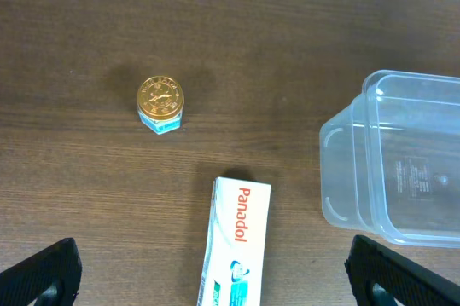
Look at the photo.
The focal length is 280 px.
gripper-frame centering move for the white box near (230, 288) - 1.1 centimeters to the right / 13.0 centimeters down.
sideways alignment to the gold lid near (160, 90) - 4.9 centimeters to the left.
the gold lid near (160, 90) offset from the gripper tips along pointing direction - 16.8 centimeters.
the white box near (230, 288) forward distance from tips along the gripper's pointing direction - 8.7 centimeters.
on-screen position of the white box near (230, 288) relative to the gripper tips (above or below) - Below.
